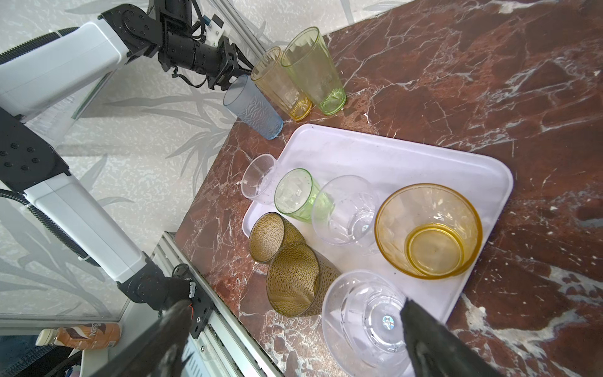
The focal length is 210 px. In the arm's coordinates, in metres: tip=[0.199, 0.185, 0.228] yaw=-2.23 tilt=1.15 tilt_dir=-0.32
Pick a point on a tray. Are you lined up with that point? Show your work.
Tray: pixel (336, 152)
Going straight down, the gripper lands at: (408, 328)
Gap right in the picture ~ -0.057 m
Gap up in the picture ~ 0.273 m
Picture right, in the arm's axes = (cos(yaw), sin(yaw)) = (cos(-2.23), sin(-2.23)) = (-0.612, -0.790)
Picture up, in the arm's axes = (-sin(yaw), cos(yaw)) = (0.790, -0.612)
Move = gap right * picture right + gap up * picture up = -0.057 * (-0.612, -0.790) + 0.273 * (0.790, -0.612) = (0.251, -0.122) m
Goal = tip + move = (0.199, 0.185) + (0.251, -0.122) = (0.450, 0.063) m
Distance to move = sqrt(0.251**2 + (-0.122)**2) = 0.279 m
Lined up (within 0.02 m)? 0.279 >= 0.02, so no
